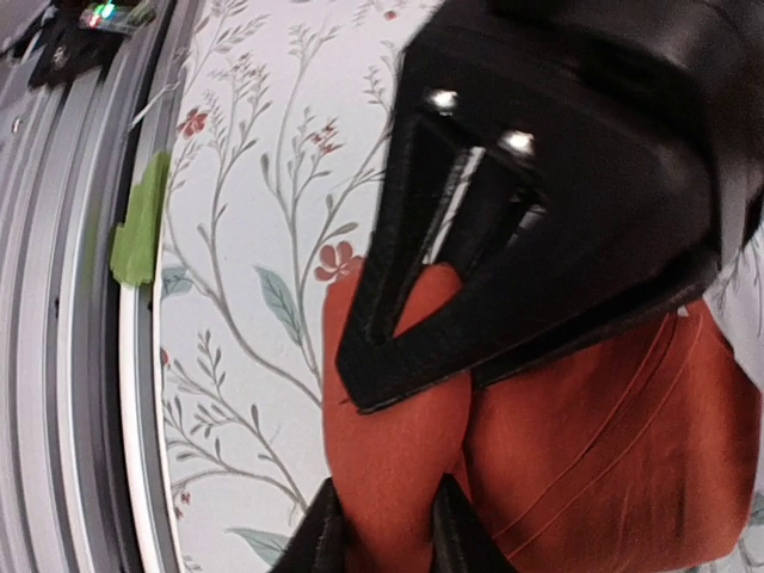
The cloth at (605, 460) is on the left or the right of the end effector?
Right
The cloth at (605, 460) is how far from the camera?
10.0 cm
